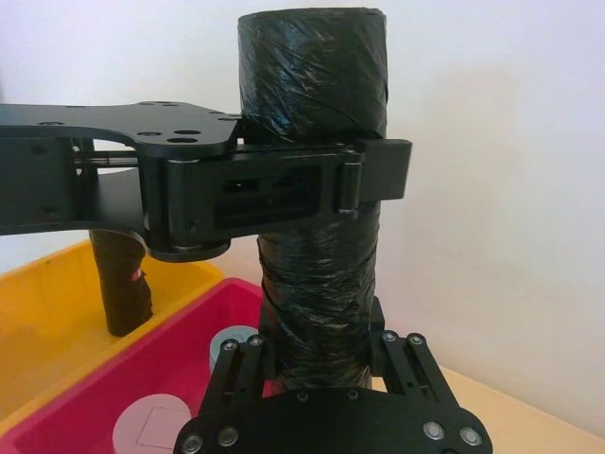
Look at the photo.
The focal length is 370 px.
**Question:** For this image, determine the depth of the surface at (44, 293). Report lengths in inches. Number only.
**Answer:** 16.4

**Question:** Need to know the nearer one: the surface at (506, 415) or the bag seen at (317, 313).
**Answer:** bag seen at (317, 313)

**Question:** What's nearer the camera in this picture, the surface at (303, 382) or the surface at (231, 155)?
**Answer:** surface at (231, 155)

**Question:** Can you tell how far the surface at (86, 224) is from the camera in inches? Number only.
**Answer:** 3.5

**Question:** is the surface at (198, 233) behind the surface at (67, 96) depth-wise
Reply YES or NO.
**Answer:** NO.

